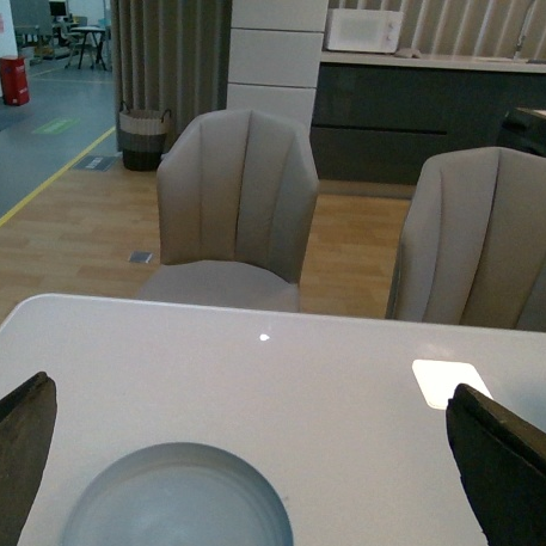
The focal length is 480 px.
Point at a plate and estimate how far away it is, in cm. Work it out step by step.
Location: (178, 507)
Edge pixels: (75, 507), (283, 507)
Size in pixels = 283 - 75 = 208 px
True size ≈ 19.5 cm
Depth = focal length · true size / size in pixels = 480 · 19.5 / 208 = 45.0 cm
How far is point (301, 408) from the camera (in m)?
0.589
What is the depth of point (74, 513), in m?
0.442
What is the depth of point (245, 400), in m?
0.599
